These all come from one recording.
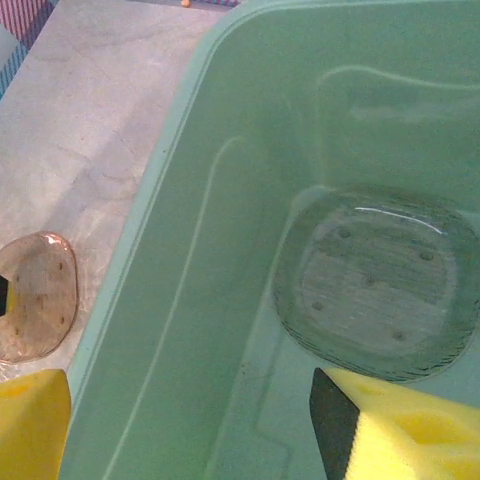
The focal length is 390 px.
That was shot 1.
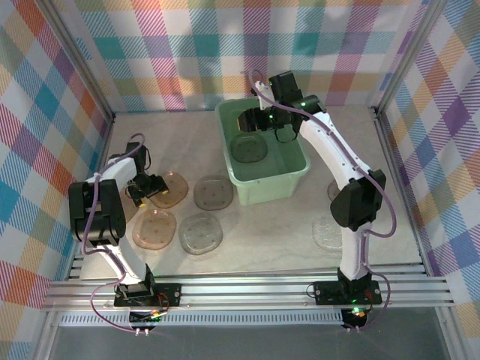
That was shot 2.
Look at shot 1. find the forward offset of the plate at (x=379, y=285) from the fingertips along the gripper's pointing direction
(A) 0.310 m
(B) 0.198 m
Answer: B
